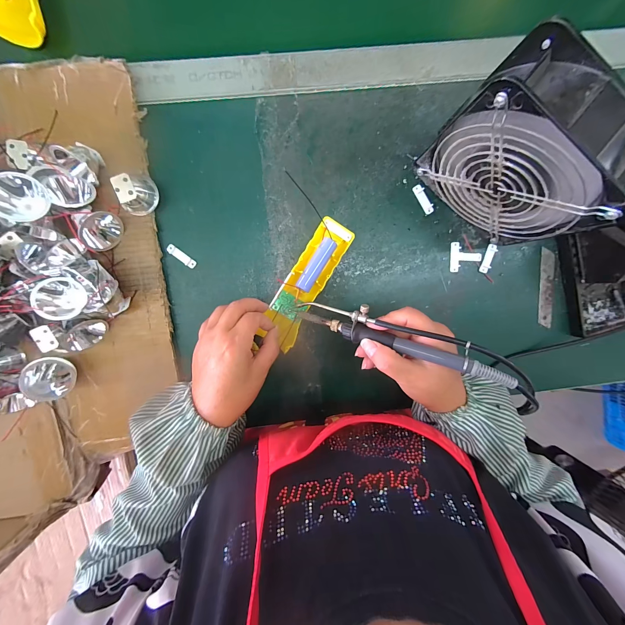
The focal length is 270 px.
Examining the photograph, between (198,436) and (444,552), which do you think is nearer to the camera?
(444,552)

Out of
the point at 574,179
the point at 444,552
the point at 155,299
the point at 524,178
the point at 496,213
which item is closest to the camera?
the point at 444,552

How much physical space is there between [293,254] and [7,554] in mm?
429

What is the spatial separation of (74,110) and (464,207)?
44.4 cm

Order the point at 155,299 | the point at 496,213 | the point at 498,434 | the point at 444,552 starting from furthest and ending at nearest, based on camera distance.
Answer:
the point at 155,299 → the point at 496,213 → the point at 498,434 → the point at 444,552

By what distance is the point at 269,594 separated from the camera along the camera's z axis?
0.159 m

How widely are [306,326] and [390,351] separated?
0.127m

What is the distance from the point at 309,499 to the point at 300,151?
13.78 inches

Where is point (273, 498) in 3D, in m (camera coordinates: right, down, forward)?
(-0.031, 0.145, 0.209)

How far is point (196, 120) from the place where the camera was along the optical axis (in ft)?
0.998

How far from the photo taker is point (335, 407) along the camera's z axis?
0.350 m

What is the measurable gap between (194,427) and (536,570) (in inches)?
10.85

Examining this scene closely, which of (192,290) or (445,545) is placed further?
(192,290)

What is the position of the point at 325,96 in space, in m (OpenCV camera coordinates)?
(0.015, -0.247, 0.306)

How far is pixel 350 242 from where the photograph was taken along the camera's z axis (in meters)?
0.317

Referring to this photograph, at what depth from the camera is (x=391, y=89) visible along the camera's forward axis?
308 mm

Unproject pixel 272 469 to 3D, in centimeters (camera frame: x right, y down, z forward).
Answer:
(-3.3, 13.0, 22.2)

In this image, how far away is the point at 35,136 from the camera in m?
0.285

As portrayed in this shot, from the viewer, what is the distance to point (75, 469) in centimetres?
33.4

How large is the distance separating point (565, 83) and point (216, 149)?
1.029 ft

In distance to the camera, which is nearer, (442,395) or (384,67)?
(442,395)

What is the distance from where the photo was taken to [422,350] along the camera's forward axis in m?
0.235

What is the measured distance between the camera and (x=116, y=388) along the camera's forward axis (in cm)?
33.5
